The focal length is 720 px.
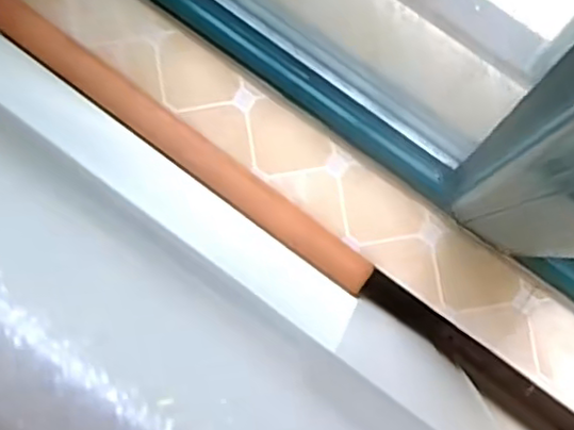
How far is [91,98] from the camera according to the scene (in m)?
0.639

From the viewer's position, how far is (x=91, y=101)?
63.9 centimetres

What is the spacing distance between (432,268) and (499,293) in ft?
0.201

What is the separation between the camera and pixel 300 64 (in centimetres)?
61.9

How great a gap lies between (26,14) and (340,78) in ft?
0.933

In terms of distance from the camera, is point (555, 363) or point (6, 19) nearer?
point (555, 363)

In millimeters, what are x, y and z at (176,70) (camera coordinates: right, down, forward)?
(-96, -127, 648)

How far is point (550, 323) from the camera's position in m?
0.601

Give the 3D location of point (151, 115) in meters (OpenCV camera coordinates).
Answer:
(-0.115, -0.086, 0.636)

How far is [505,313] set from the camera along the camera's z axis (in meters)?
0.604

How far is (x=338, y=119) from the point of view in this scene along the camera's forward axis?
2.023 ft

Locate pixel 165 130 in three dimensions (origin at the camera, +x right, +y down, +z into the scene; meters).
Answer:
(-0.103, -0.073, 0.634)

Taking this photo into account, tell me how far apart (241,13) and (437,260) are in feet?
0.897

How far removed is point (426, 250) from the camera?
61.3cm

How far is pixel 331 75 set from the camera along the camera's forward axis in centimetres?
61.4

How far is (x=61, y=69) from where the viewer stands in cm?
64.6

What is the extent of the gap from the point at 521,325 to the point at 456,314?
0.186ft

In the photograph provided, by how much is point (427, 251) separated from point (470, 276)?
0.139ft

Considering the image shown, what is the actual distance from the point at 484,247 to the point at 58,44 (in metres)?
0.411
